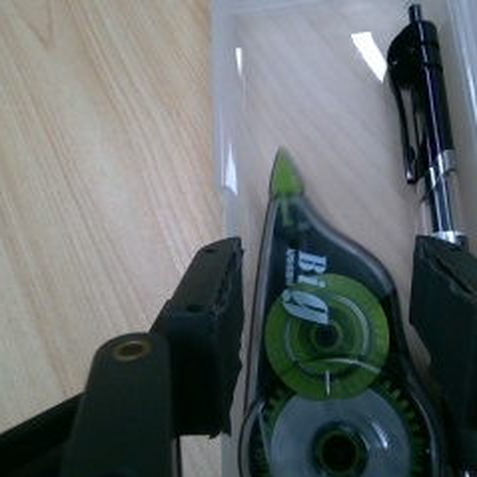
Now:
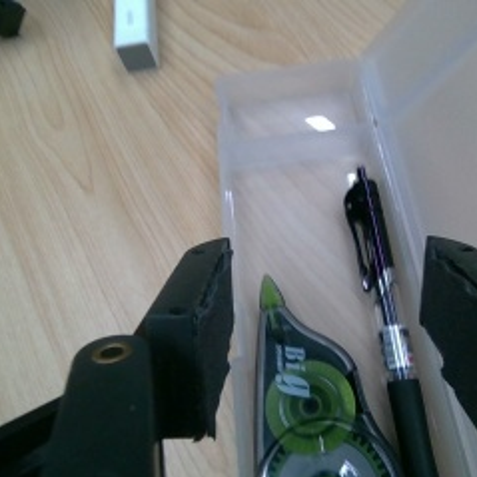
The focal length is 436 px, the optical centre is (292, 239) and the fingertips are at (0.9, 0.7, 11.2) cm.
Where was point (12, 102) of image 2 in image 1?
out of view
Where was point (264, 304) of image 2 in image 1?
[275, 191]
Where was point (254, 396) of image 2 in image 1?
[251, 315]
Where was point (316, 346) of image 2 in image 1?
[343, 255]
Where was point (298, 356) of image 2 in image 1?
[316, 266]
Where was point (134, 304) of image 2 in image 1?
[102, 191]
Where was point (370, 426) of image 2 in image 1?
[408, 371]
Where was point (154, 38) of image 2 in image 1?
out of view
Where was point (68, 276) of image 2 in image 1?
[23, 154]
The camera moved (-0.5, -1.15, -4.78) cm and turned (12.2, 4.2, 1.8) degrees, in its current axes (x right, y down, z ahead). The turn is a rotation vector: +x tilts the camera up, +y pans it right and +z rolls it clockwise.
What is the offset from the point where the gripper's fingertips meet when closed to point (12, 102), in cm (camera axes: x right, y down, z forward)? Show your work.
In image 1: out of view, so can't triangulate
Depth ≈ 24.1 cm
Right of the camera ≈ -15.7 cm
Down from the camera ≈ -7.6 cm
Offset = (right, down, depth) - fingertips = (-15.7, -7.6, 24.1) - (0.9, 0.7, 11.2) = (-16.6, -8.3, 12.9) cm
If I closed now, would that point be between the fingertips? no
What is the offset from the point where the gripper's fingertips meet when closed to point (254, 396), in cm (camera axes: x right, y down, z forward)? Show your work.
In image 1: (251, 315)
Lens distortion: small
With the camera's turn undone = (251, 315) rotated by (-12.2, -4.2, -1.8) degrees = (219, 419)
Disparity in x = 219 - 254 = -35 px
Pixels from centre = 219 - 292 = -73 px
Depth = (focal length · move right - pixels from centre · move ahead) / disparity = (436 · (-0.5) - (-73) · (-4.78)) / (-35) = (-218 - 348.94) / (-35) = -566.94 / (-35) = 16.2 cm
Right of the camera = (x - centre x) · depth / focal length = (254 - 292) · 16.2 / 436 = -1.4 cm
Down from the camera = (y - centre y) · depth / focal length = (396 - 239) · 16.2 / 436 = 5.8 cm
Offset = (right, down, depth) - fingertips = (-1.4, 5.8, 16.2) - (0.9, 0.7, 11.2) = (-2.3, 5.1, 5.0) cm
If I closed now, would that point be between the fingertips? no
